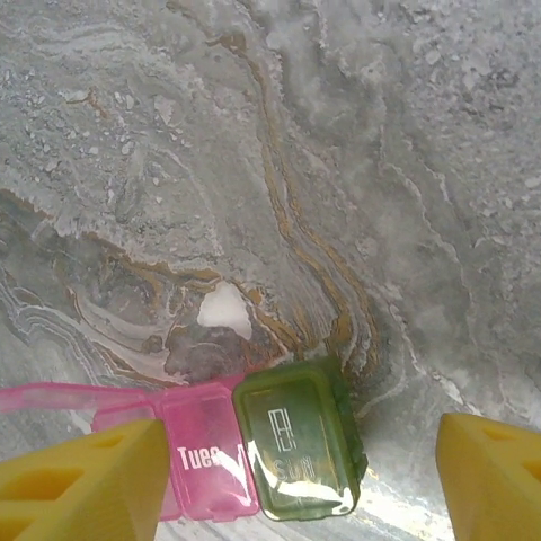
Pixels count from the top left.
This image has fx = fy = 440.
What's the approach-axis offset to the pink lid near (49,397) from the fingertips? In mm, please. 74 mm or so.
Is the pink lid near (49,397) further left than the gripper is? yes
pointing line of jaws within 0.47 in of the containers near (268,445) no
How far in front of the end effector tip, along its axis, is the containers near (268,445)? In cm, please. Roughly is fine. Roughly 2 cm.
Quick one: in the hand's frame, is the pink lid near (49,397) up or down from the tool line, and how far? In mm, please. It's 54 mm down in the gripper's frame.
